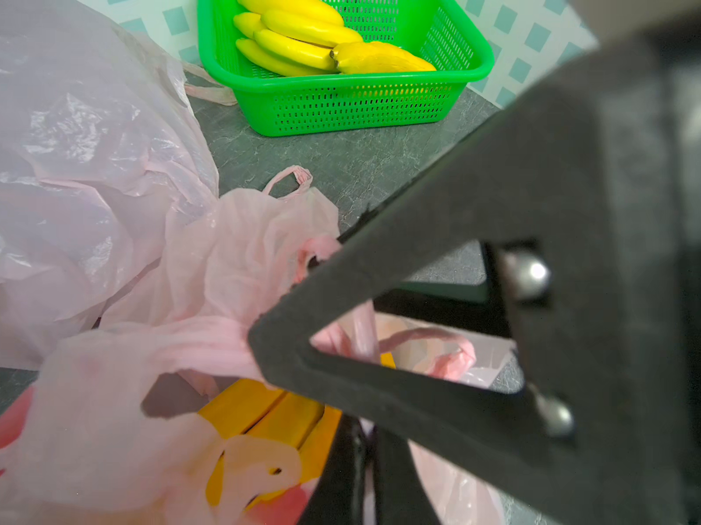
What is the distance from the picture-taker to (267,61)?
1.457ft

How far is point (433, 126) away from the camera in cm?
45.8

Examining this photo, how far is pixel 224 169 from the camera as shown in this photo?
0.381m

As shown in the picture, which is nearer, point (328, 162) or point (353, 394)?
point (353, 394)

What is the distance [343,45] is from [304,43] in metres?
0.057

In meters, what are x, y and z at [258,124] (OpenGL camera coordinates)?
(-0.119, 0.170, -0.390)

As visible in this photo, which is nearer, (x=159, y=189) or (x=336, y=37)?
(x=159, y=189)

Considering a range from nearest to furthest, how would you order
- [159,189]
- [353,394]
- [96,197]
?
[353,394]
[96,197]
[159,189]

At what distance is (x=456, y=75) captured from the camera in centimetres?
36.3

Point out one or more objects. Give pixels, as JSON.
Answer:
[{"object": "banana", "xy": [262, 411]}]

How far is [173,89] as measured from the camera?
274 mm

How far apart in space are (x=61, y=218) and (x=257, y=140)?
10.43 inches

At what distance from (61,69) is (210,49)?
20.4 cm

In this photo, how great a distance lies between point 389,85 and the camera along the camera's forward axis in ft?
1.201

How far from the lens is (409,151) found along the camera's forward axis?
42.8 cm

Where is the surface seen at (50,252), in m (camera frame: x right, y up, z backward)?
(-0.170, 0.005, -0.178)

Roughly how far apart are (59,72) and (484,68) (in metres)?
0.422

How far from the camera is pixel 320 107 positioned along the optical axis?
37.4 centimetres
